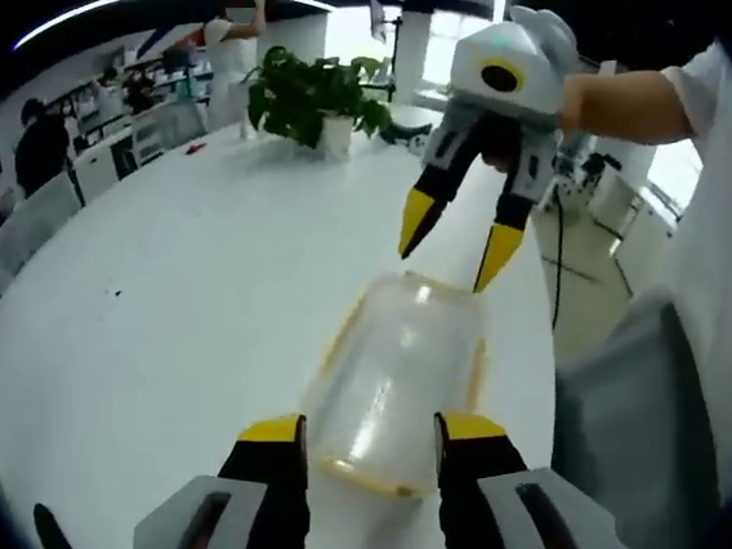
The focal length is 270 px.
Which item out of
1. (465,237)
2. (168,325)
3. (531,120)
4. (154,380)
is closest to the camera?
(531,120)

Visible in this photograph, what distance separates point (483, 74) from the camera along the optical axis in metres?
0.134

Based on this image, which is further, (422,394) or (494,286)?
(494,286)

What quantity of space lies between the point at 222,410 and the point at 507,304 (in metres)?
0.360

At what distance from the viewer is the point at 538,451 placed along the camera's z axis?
0.190 m

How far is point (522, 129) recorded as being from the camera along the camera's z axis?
15.8 cm

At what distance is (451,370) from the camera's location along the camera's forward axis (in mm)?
260

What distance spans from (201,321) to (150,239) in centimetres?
25.7

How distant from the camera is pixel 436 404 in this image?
0.762 feet

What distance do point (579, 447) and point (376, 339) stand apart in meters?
0.267

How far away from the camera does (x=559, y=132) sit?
14.5 cm

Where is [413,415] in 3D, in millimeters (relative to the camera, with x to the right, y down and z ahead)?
(43, 128, 223)

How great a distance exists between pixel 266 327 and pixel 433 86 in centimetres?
526.2

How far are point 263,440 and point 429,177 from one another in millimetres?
193

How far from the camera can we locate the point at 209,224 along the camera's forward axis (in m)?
0.414

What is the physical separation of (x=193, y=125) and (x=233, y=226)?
2228 mm

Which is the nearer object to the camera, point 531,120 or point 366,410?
point 531,120

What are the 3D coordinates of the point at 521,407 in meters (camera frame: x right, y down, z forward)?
(0.162, 0.137, 0.227)

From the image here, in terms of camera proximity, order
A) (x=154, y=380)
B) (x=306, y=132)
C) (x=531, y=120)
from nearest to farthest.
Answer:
(x=531, y=120) → (x=154, y=380) → (x=306, y=132)

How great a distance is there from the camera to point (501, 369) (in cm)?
26.2

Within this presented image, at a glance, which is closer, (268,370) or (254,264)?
(268,370)

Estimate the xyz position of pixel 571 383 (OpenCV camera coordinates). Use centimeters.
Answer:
(24.4, 12.6, 23.7)

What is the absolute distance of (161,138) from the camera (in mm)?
1691
